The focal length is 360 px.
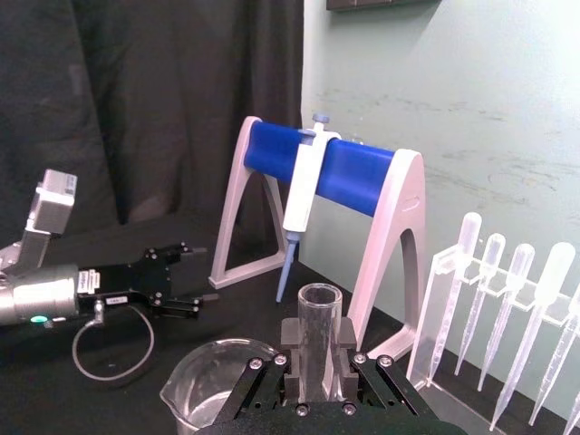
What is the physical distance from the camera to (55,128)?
2.226 ft

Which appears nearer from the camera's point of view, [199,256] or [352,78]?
[199,256]

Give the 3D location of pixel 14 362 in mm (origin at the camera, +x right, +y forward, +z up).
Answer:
(-346, 445, -181)

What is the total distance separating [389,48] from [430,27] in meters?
0.096

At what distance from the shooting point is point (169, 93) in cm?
79.5

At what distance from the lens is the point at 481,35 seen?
62.6 cm

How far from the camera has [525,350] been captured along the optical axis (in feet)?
1.008

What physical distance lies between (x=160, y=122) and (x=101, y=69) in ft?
0.510

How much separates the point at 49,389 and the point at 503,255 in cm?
76.5

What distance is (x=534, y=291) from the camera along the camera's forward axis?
0.288m

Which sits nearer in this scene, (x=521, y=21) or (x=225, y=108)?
(x=521, y=21)

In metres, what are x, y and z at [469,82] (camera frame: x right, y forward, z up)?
(0.337, 0.661, 0.254)

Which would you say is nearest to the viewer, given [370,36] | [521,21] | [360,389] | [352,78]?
[360,389]

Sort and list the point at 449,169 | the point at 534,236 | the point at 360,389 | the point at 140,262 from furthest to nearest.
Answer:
1. the point at 449,169
2. the point at 534,236
3. the point at 140,262
4. the point at 360,389

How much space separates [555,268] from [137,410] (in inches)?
16.81

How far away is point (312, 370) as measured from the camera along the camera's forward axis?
14.5 cm

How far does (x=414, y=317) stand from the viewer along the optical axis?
479mm

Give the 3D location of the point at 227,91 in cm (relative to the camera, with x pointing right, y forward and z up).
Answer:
(-15.1, 86.4, 30.6)

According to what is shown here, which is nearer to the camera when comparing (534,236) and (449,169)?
(534,236)

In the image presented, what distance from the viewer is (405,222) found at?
0.370 m

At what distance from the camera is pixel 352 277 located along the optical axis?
103.9cm

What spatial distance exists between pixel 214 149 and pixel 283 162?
0.458 m

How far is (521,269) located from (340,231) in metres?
0.729
